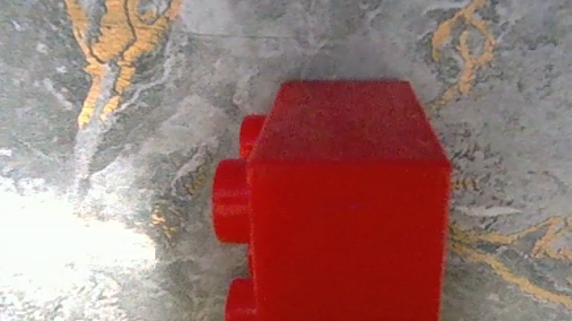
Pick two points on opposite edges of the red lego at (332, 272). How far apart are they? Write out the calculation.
Physical span ≈ 1.9 cm
Edges: (251, 272), (441, 272)
Apparent span = 441 - 251 = 190 px
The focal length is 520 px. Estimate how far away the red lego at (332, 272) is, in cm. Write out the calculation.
Distance from the camera = focal length · physical span / apparent span = 520 · 1.9 / 190 = 5.2 cm
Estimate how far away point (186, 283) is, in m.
0.088
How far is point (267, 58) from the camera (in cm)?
7.5
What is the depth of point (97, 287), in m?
0.088
